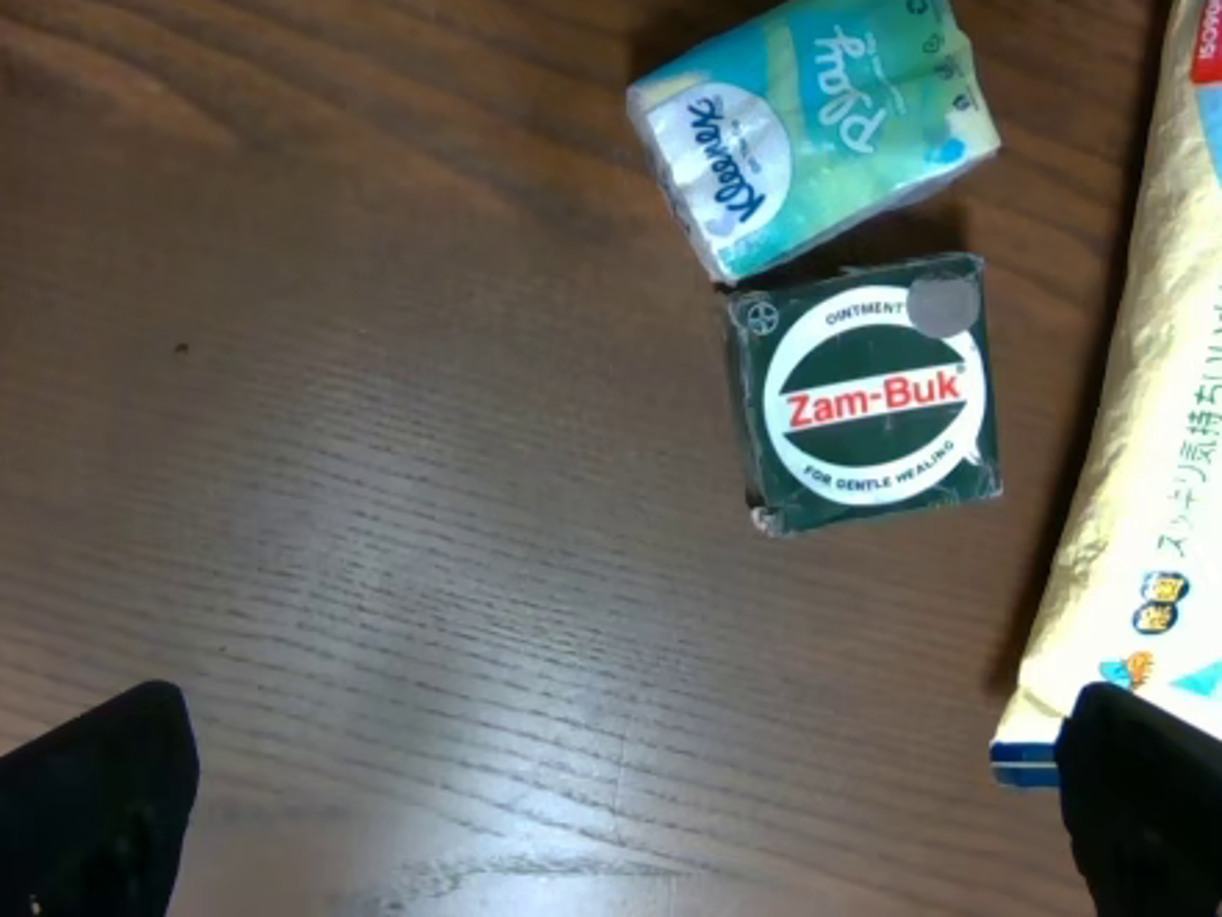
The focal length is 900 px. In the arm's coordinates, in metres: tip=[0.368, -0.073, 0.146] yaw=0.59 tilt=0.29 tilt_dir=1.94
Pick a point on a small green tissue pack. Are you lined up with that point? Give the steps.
Small green tissue pack: pixel (818, 109)
Spot straight below the gripper: (580, 444)
Gap right in the image ≈ 0.052 m
Gap up in the image ≈ 0.084 m
Image right, in the arm's axes = (cos(yaw), sin(yaw)) = (cos(0.59), sin(0.59)) = (0.831, 0.556)
Image up, in the arm's axes = (-sin(yaw), cos(yaw)) = (-0.556, 0.831)
Move = gap right * image right + gap up * image up = 0.052 * (0.831, 0.556) + 0.084 * (-0.556, 0.831) = (-0.003, 0.099) m
Target = tip + move = (0.368, -0.073) + (-0.003, 0.099) = (0.365, 0.026) m
Length of the move = sqrt((-0.003)^2 + 0.099^2) = 0.099 m
Lined up (within 0.02 m)? 0.099 >= 0.02, so no
